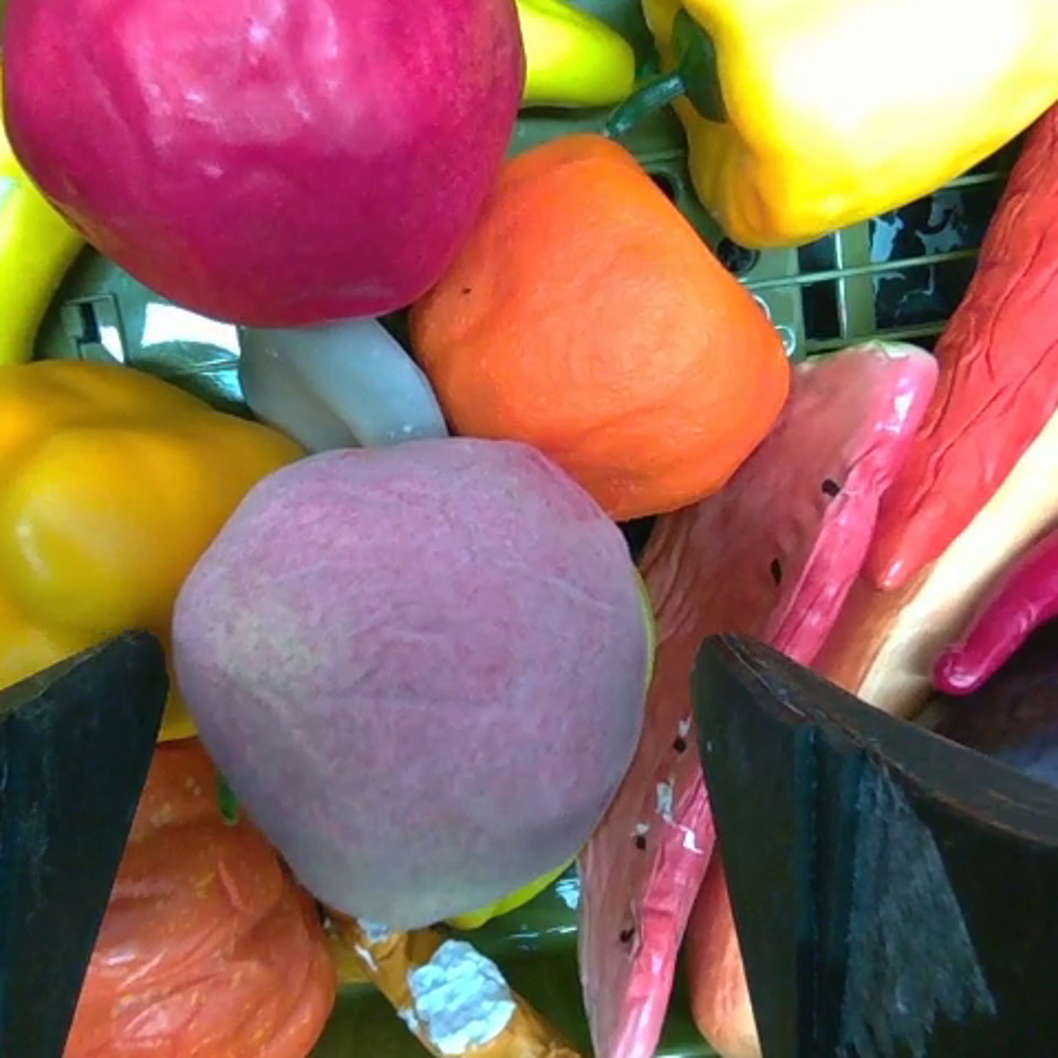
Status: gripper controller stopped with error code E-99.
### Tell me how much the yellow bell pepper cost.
Can't tell from the photo.

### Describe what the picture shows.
Two dark gripper fingers reach toward a pile of colourful, fake-looking fruits and vegetables in a green plastic basket.

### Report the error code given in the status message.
The error code is E-99.

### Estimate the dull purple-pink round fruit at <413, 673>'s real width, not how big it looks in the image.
66 millimeters.

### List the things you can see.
There are several artificial-looking fruits and vegetables, including a yellow bell pepper, an orange fruit, a purple-pink round fruit and a watermelon slice, along with a green basket and two dark gripper fingers.

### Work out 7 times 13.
It's 91.

